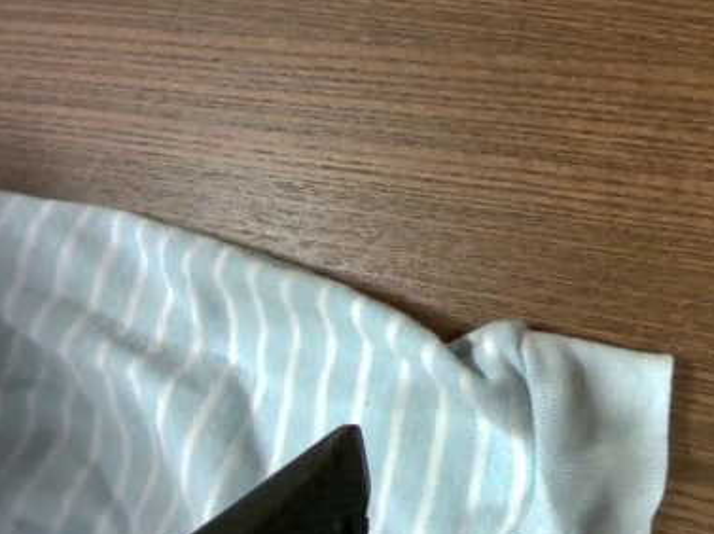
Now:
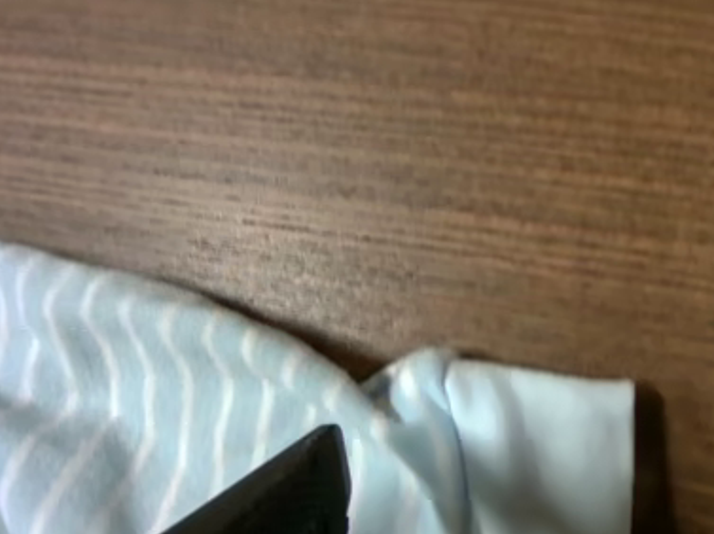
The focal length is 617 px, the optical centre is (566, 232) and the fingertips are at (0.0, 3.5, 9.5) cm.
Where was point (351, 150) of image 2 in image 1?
[412, 106]
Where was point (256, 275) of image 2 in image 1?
[335, 211]
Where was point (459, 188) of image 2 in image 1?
[505, 137]
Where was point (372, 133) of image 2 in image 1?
[430, 91]
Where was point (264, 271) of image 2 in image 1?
[341, 208]
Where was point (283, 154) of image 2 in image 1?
[353, 109]
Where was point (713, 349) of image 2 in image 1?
out of view
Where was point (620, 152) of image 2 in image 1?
[640, 106]
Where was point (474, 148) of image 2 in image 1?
[517, 103]
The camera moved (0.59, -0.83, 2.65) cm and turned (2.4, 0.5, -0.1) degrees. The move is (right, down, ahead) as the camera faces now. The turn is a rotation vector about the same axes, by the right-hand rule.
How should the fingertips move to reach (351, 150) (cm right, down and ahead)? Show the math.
Same point in image 1: (412, 106)
Lens distortion: small
With the camera's turn undone = (412, 106) rotated by (-2.4, -0.5, 0.1) degrees = (408, 132)
Disparity in x = 408 - 351 = 57 px
Pixels from centre = 408 - 566 = -158 px
Depth = (focal length × move right - pixels from centre × move ahead) / disparity = (617 × 0.59 - (-158) × 2.65) / 57 = (364.03 - (-418.7)) / 57 = 782.73 / 57 = 13.7 cm
Right of the camera = (x - centre x) × depth / focal length = (351 - 566) × 13.7 / 617 = -4.8 cm
Down from the camera = (y - centre y) × depth / focal length = (150 - 232) × 13.7 / 617 = -1.8 cm
Offset = (right, down, depth) - fingertips = (-4.8, -1.8, 13.7) - (0.0, 3.5, 9.5) = (-4.8, -5.3, 4.2) cm
Between the fingers? no
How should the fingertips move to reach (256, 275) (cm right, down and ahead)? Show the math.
Same point in image 1: (335, 211)
Lens distortion: small
With the camera's turn undone = (335, 211) rotated by (-2.4, -0.5, 0.1) degrees = (329, 236)
Disparity in x = 329 - 256 = 73 px
Pixels from centre = 329 - 566 = -237 px
Depth = (focal length × move right - pixels from centre × move ahead) / disparity = (617 × 0.59 - (-237) × 2.65) / 73 = (364.03 - (-628.05)) / 73 = 992.08 / 73 = 13.6 cm
Right of the camera = (x - centre x) × depth / focal length = (256 - 566) × 13.6 / 617 = -6.8 cm
Down from the camera = (y - centre y) × depth / focal length = (275 - 232) × 13.6 / 617 = 0.9 cm
Offset = (right, down, depth) - fingertips = (-6.8, 0.9, 13.6) - (0.0, 3.5, 9.5) = (-6.8, -2.6, 4.1) cm
Between the fingers? no
